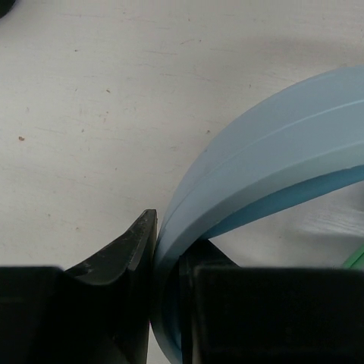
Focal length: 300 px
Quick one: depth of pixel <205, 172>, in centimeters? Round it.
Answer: 9
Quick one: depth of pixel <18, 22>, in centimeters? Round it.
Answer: 28
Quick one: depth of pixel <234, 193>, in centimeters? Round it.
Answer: 8
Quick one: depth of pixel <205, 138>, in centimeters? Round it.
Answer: 24
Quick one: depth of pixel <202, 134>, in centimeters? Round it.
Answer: 24
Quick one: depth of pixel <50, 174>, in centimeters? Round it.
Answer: 29
